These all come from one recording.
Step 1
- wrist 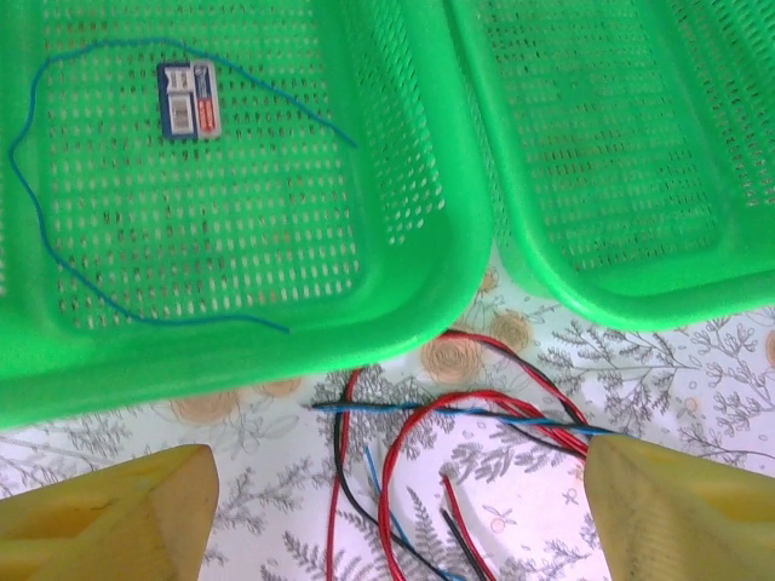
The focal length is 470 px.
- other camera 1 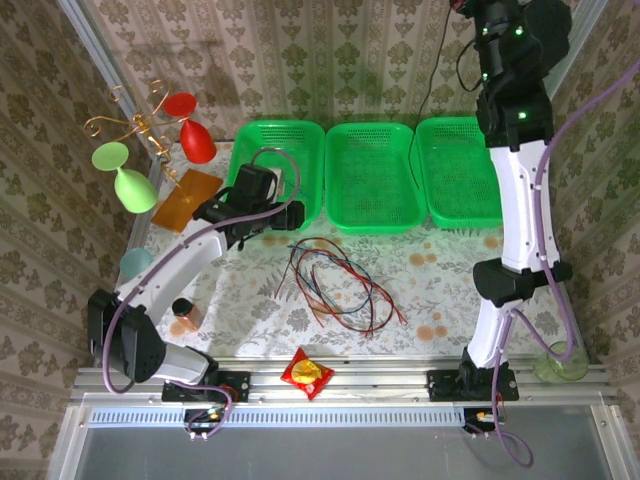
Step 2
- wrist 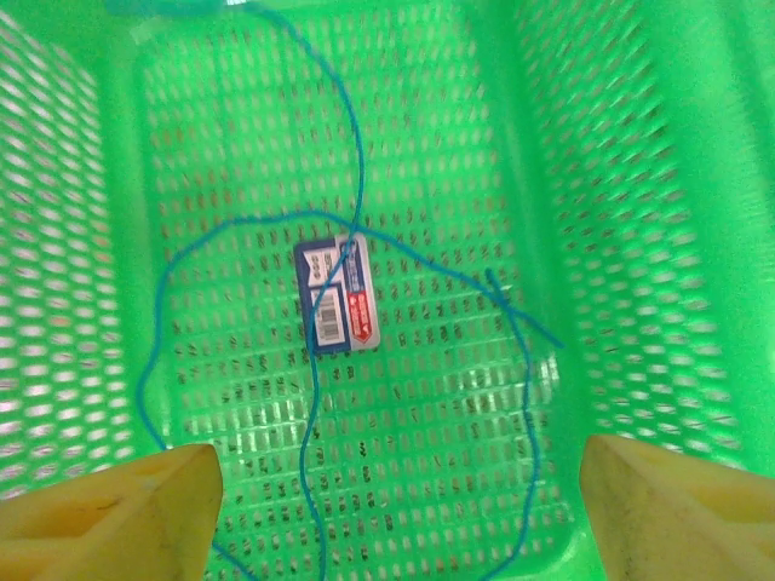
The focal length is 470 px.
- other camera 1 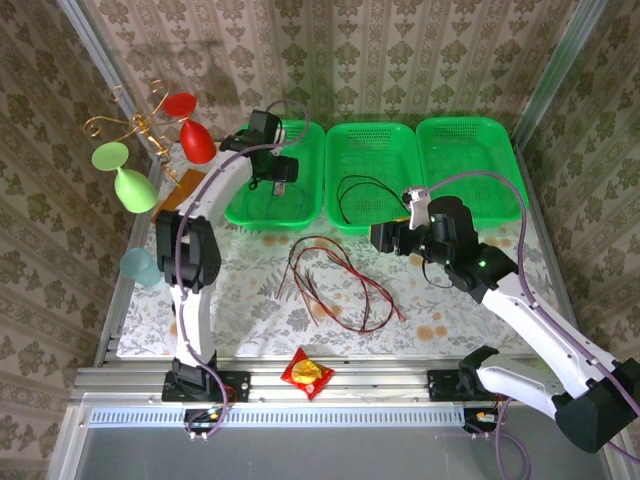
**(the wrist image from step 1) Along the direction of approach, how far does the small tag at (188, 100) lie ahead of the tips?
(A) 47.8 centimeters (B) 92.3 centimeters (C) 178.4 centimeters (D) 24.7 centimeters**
D

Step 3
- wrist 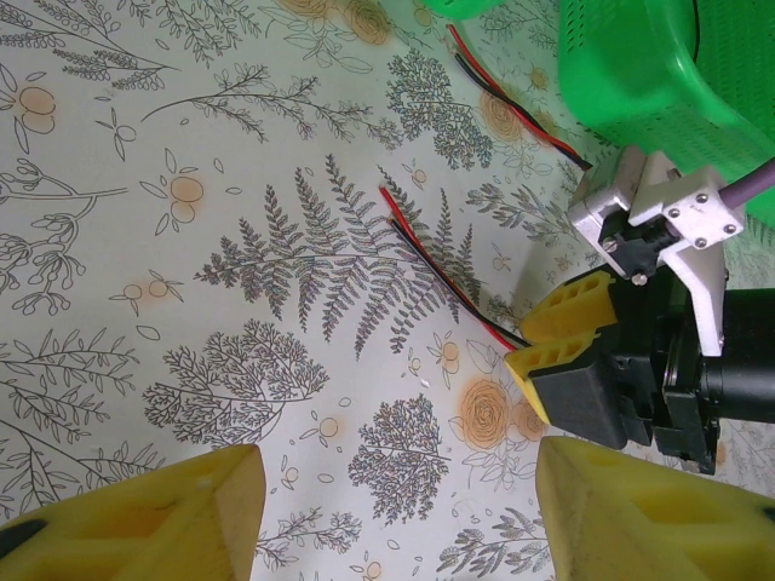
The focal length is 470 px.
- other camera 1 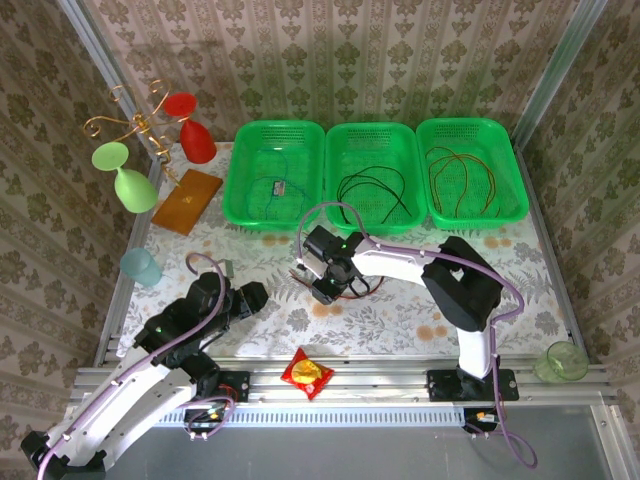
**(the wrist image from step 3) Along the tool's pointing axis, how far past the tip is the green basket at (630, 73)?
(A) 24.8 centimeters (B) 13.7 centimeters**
A

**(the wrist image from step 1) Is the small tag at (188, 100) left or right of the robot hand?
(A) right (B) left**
B

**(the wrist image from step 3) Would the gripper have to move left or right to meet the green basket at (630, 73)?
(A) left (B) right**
B

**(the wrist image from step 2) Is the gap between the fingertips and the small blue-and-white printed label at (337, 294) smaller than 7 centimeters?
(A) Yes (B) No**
B

